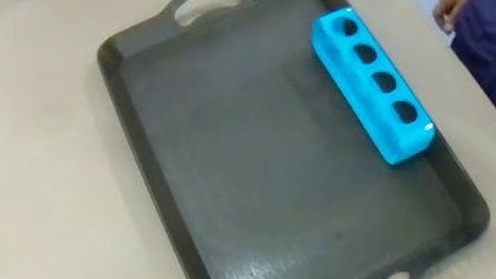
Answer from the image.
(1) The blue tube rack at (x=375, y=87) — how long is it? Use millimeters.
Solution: 174 mm
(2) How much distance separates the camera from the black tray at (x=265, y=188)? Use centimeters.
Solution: 52.3 cm
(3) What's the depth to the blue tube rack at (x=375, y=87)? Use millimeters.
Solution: 511 mm
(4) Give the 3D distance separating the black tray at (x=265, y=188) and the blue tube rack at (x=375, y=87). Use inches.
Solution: 5.8 in
